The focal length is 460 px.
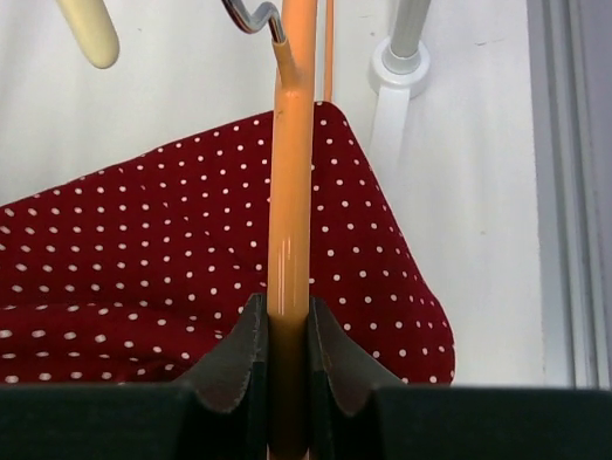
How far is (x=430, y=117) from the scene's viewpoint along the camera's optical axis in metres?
0.46

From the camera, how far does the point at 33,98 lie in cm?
46.1

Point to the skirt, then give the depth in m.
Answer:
(126, 276), 0.205 m

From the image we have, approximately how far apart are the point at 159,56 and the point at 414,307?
389 millimetres

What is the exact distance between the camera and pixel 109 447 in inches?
1.19

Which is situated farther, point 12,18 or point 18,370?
point 12,18

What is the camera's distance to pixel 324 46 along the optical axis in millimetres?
475

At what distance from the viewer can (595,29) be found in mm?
501

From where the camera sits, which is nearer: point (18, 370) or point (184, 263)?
point (18, 370)

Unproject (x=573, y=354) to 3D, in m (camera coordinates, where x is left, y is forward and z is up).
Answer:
(-0.245, 0.417, -0.113)

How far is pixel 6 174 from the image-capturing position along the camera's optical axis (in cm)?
44.1

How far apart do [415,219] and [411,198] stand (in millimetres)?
21

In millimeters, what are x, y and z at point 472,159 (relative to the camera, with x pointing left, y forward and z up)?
(-159, 446, 67)

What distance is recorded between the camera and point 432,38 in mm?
477

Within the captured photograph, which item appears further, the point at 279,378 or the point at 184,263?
the point at 184,263

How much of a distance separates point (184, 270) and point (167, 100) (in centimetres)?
30.6

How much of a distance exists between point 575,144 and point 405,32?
0.711 feet

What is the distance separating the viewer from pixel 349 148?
0.798ft
